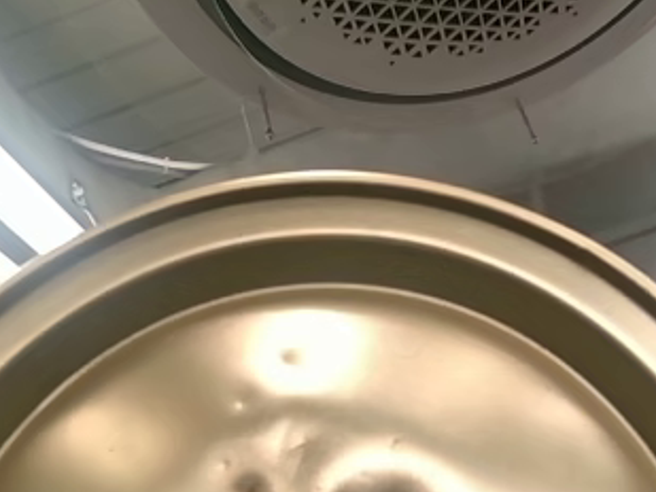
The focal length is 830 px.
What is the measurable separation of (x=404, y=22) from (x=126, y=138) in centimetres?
166.7

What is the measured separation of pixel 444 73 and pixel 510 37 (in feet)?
0.415

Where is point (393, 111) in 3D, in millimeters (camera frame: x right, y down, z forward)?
(123, -245, 1543)

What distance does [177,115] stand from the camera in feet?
9.140

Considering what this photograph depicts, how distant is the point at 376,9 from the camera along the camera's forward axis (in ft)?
4.355

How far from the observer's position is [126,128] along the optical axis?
9.172 ft

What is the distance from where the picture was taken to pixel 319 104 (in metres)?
1.510

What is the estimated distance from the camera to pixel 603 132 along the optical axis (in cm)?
193.8

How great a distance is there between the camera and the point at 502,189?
203.9cm

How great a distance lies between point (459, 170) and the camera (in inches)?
79.78

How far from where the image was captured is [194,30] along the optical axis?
1353 millimetres

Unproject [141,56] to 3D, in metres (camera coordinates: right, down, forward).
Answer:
(-0.556, -0.565, 2.595)

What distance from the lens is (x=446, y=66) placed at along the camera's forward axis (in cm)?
145.4

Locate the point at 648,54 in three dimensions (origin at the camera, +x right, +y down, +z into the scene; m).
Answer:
(0.786, -0.470, 2.016)

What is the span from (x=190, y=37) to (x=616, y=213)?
1.265m
